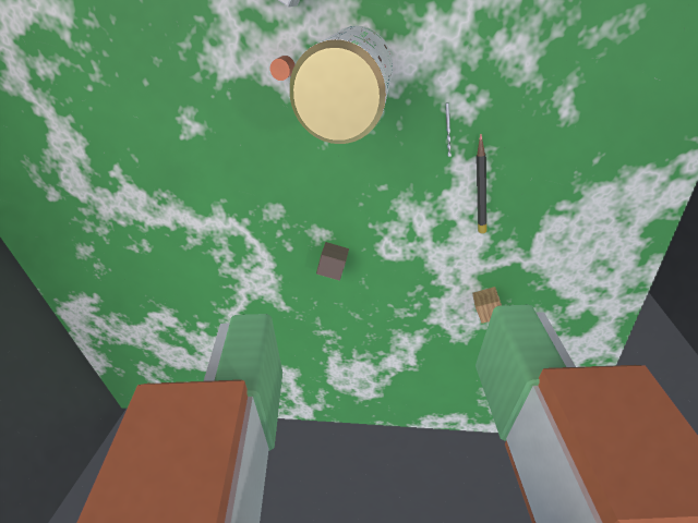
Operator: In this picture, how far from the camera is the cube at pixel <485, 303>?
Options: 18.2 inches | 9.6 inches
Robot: 18.2 inches
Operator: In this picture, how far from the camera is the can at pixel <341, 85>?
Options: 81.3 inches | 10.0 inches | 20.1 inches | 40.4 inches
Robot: 10.0 inches
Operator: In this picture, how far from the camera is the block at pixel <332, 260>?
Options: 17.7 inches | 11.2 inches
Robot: 17.7 inches
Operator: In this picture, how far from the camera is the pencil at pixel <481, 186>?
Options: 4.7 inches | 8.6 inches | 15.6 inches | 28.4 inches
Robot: 15.6 inches
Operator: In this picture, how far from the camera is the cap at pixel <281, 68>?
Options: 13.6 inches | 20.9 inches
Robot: 13.6 inches
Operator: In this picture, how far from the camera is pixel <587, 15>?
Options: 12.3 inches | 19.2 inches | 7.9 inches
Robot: 12.3 inches
